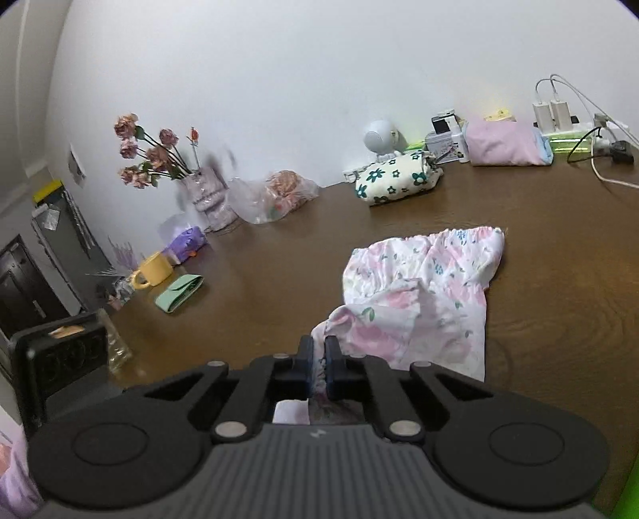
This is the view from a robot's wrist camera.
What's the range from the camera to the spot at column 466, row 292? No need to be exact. 199 mm
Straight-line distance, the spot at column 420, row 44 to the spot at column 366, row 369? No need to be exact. 688 mm
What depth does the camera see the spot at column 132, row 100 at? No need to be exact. 1038 mm
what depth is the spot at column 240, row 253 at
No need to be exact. 669 mm
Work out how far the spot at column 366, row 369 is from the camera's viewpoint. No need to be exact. 87 mm
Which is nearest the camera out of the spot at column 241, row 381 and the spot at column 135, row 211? The spot at column 241, row 381
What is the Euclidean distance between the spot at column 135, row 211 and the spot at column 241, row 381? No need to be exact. 2098 mm
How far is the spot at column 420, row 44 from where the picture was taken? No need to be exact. 482 mm
